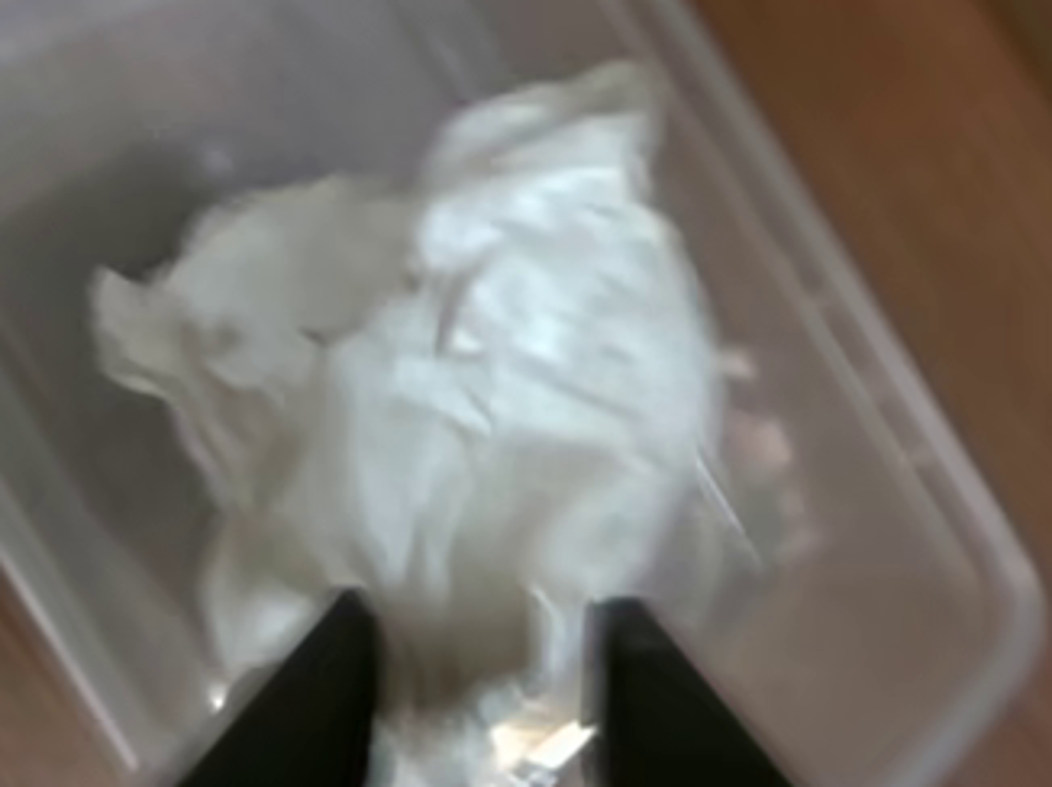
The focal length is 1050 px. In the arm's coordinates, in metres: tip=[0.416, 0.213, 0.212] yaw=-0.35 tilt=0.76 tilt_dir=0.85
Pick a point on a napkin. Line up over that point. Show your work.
Napkin: pixel (492, 337)
Going straight down, the gripper lands at: (238, 566)
Error right in the image: about 0.003 m
Error up in the image: about 0.030 m
Image right, in the arm's axes = (cos(yaw), sin(yaw)) = (cos(-0.35), sin(-0.35)) = (0.939, -0.343)
Image up, in the arm's axes = (-sin(yaw), cos(yaw)) = (0.343, 0.939)
Move = error right * image right + error up * image up = 0.003 * (0.939, -0.343) + 0.030 * (0.343, 0.939) = (0.013, 0.027) m
Target = tip + move = (0.416, 0.213) + (0.013, 0.027) = (0.429, 0.240) m
Length of the move = sqrt(0.013^2 + 0.027^2) = 0.030 m
Lined up before moving (within 0.02 m)? 0.030 >= 0.02, so no
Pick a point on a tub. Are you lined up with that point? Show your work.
Tub: pixel (882, 433)
Going straight down, the gripper lands at: (238, 566)
Error right in the image: about 0.139 m
Error up in the image: about 0.034 m
Image right, in the arm's axes = (cos(yaw), sin(yaw)) = (cos(-0.35), sin(-0.35)) = (0.939, -0.343)
Image up, in the arm's axes = (-sin(yaw), cos(yaw)) = (0.343, 0.939)
Move = error right * image right + error up * image up = 0.139 * (0.939, -0.343) + 0.034 * (0.343, 0.939) = (0.142, -0.016) m
Target = tip + move = (0.416, 0.213) + (0.142, -0.016) = (0.558, 0.197) m
Length of the move = sqrt(0.142^2 + (-0.016)^2) = 0.143 m
Lined up (within 0.02 m)? 0.143 >= 0.02, so no
